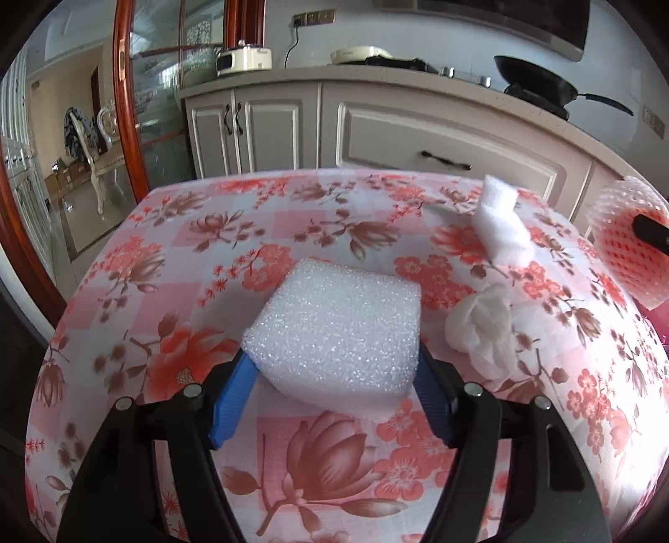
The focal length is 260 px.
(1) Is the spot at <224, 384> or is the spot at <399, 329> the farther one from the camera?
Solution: The spot at <399, 329>
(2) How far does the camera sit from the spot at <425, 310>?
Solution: Around 7.3 in
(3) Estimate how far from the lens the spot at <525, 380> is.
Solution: Around 5.3 in
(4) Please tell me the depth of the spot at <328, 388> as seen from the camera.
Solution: Around 3.7 in
